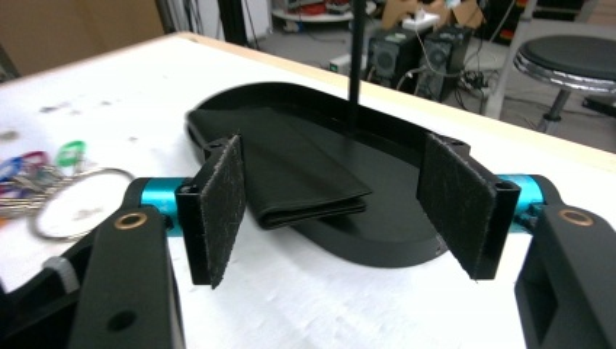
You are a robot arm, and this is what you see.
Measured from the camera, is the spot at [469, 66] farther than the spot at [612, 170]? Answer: yes
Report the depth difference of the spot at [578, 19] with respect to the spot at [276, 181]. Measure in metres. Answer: approximately 1.19 metres
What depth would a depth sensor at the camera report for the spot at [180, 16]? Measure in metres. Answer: approximately 1.83 metres
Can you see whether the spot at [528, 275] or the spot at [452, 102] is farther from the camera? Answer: the spot at [452, 102]
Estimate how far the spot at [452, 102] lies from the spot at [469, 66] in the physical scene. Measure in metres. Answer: approximately 0.59 metres
